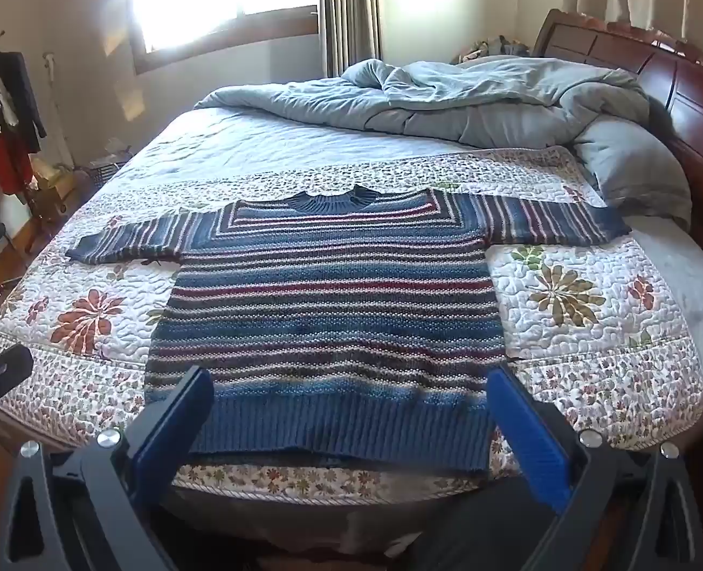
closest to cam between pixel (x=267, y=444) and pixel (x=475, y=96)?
pixel (x=267, y=444)
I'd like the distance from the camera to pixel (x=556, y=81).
around 74.9 cm
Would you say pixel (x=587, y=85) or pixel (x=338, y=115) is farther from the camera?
pixel (x=338, y=115)
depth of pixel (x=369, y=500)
around 29.9 cm
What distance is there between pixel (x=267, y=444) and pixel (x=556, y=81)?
around 117.3 cm
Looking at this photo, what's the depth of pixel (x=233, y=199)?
around 76.8 cm
